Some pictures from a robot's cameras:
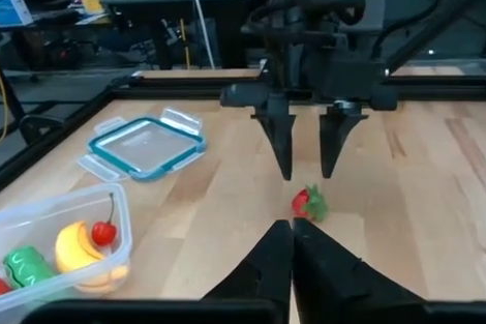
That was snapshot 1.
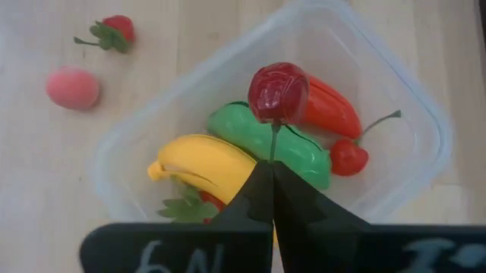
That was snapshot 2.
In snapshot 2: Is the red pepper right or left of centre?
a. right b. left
a
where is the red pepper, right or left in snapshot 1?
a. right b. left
b
